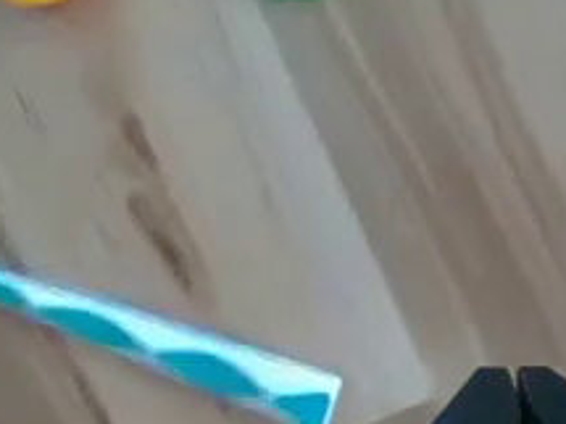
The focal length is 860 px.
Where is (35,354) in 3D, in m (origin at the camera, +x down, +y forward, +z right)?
(0.041, 0.258, -0.069)

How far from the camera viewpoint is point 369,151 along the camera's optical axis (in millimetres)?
234

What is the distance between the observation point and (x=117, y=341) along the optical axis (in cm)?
24.3

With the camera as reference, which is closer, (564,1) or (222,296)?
(564,1)

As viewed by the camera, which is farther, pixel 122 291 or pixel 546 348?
pixel 122 291

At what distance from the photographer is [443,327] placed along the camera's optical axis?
0.231 m

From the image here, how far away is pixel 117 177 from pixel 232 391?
68 mm

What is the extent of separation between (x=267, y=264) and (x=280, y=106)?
0.044m

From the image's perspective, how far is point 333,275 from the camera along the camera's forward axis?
0.238 metres

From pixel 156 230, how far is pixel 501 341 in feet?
0.331

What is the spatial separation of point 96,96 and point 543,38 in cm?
12.4

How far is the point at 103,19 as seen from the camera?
0.818 feet

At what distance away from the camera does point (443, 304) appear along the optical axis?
0.757 ft

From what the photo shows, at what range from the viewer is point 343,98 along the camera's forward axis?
0.235 metres

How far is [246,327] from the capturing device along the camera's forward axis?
244mm

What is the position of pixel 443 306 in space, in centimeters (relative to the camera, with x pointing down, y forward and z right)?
(2.6, 23.1, 4.4)

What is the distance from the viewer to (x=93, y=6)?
9.84 inches

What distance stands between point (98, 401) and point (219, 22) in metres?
0.112

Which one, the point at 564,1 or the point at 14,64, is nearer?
the point at 564,1

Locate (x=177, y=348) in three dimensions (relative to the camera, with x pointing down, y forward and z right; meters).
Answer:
(0.037, 0.238, -0.027)

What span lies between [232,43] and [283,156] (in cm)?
3.4
